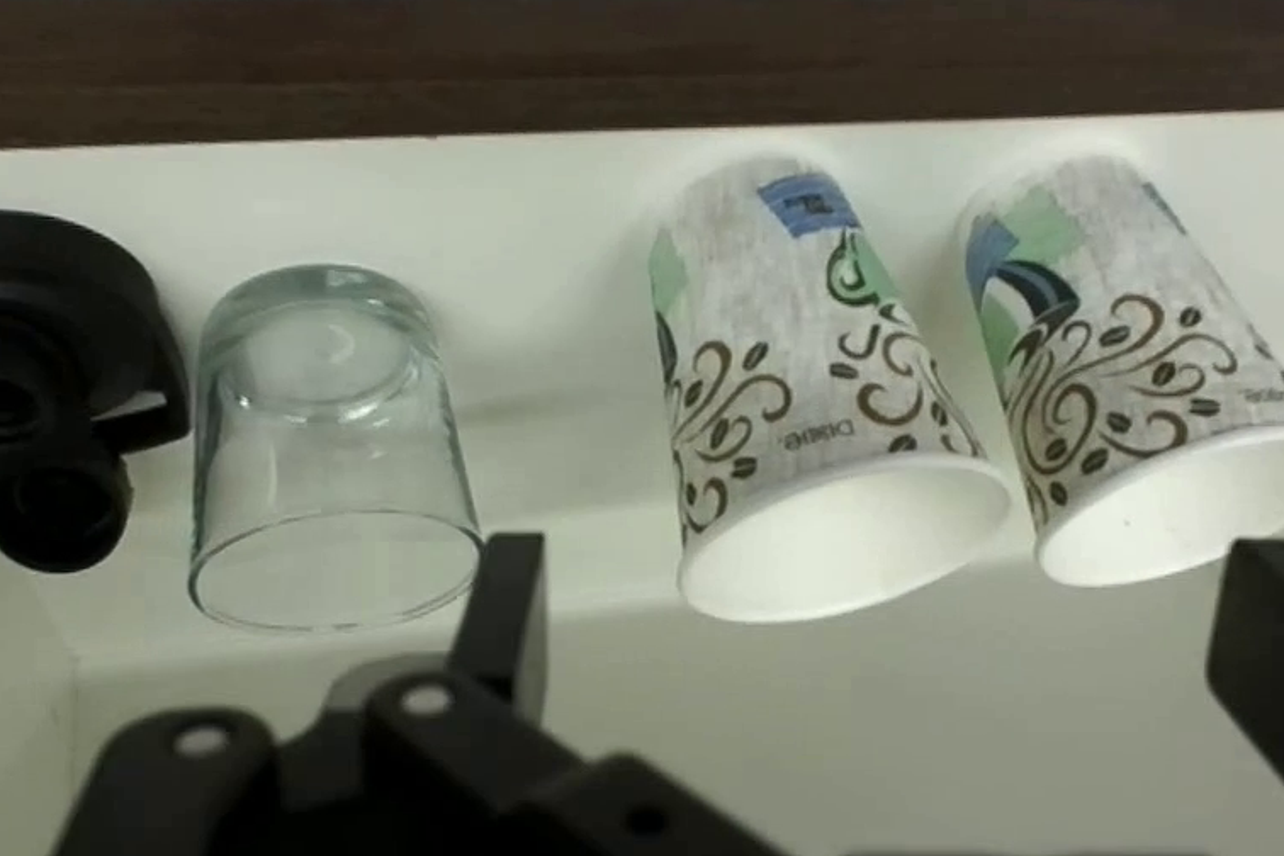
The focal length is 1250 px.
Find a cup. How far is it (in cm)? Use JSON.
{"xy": [1181, 452], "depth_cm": 31.5}
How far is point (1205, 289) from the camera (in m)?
0.347
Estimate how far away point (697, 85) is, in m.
0.347
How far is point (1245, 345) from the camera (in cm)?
33.5
